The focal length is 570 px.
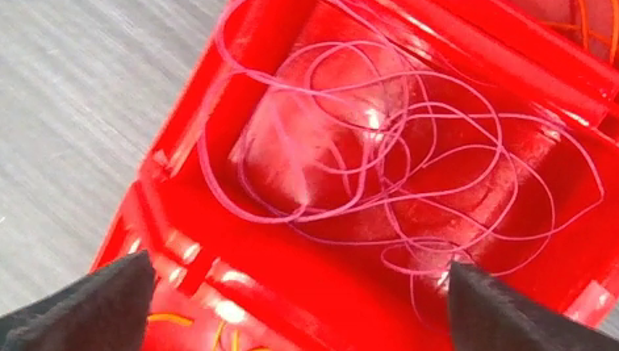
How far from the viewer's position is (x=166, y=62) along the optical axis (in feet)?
0.93

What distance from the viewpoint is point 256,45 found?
237 mm

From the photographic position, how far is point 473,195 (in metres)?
0.26

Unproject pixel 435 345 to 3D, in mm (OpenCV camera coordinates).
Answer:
(52, 70, 231)

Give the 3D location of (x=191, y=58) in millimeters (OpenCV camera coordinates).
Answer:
(-58, -57, 281)

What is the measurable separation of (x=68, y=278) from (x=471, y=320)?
0.25 m

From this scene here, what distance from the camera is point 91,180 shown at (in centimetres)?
29.6

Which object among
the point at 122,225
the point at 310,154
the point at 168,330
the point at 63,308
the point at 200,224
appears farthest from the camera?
the point at 168,330

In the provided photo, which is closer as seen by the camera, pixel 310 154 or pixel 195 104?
pixel 195 104

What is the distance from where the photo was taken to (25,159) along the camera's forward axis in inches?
11.90

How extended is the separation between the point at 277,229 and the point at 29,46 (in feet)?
0.53

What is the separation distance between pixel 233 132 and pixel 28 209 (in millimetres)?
130

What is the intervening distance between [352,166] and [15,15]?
0.19m

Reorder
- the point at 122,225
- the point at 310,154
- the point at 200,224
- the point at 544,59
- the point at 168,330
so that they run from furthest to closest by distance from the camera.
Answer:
the point at 168,330 > the point at 310,154 > the point at 122,225 > the point at 200,224 > the point at 544,59

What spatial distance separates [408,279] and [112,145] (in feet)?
0.54

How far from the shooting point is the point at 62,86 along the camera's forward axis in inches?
11.59

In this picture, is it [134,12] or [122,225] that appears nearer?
[122,225]

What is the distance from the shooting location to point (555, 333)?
0.09 metres

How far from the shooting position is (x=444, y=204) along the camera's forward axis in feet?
0.86

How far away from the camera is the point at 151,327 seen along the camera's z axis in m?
0.29

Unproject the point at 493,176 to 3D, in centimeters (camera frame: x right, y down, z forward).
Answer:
(8.3, 0.1, 25.6)

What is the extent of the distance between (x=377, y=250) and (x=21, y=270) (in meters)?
0.20

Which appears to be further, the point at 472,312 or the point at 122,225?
the point at 122,225
